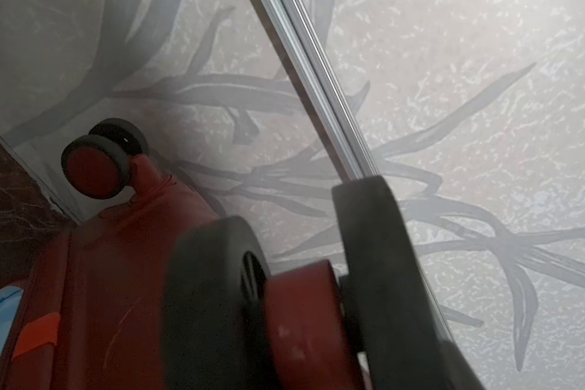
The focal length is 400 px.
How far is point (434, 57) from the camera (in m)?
0.416
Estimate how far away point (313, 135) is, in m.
0.472
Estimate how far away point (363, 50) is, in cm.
41.6
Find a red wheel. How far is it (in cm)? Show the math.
Location: (93, 160)
Opposite edges: (74, 140), (119, 192)
Apparent span = sqrt((119 - 74)^2 + (192 - 140)^2) = 69 px
Physical span ≈ 6.2 cm
Distance = focal length * physical span / apparent span = 400 * 6.2 / 69 = 35.9 cm
